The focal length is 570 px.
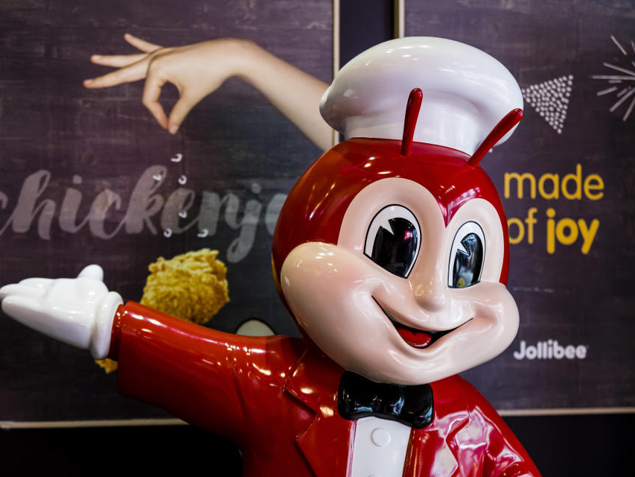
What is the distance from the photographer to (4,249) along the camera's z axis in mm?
1175

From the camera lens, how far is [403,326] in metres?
0.79

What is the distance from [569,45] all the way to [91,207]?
1152mm

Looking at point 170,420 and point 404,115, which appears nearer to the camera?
point 404,115

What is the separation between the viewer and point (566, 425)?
1.34 meters

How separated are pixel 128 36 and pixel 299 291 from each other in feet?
2.54

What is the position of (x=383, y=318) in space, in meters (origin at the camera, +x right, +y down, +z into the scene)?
(0.09, 0.11, 0.76)

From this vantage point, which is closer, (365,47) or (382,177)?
(382,177)

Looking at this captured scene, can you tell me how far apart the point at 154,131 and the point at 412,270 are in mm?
705

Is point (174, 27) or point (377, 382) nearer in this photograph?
point (377, 382)

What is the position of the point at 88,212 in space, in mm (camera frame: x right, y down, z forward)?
(-487, -56, 1200)

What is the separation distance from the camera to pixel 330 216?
79cm

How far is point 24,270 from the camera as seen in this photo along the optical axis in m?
1.18

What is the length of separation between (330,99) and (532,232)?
67 centimetres

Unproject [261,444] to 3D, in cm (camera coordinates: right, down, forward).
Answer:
(-8, 31, 85)

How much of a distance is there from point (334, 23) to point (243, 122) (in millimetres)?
297

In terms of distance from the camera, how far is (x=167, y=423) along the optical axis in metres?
1.20

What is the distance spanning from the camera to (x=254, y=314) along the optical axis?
122 centimetres

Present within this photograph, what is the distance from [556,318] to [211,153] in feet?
2.86

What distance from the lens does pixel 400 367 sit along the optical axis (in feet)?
2.50

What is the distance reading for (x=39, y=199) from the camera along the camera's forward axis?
119 centimetres
